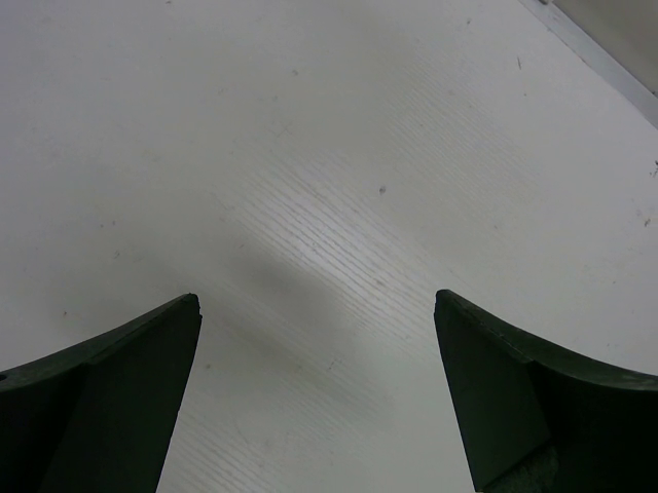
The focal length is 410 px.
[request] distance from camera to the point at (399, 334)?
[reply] approximately 10.4 in
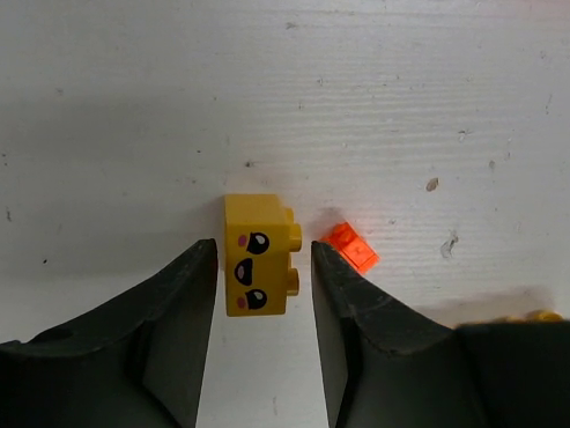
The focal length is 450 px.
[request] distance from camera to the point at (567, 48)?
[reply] approximately 6.4 in
